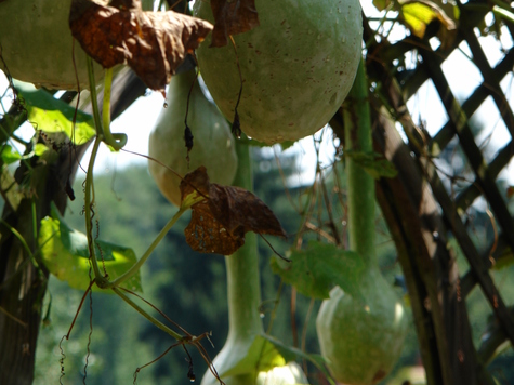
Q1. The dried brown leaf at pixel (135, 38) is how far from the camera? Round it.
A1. Somewhere near 102 cm.

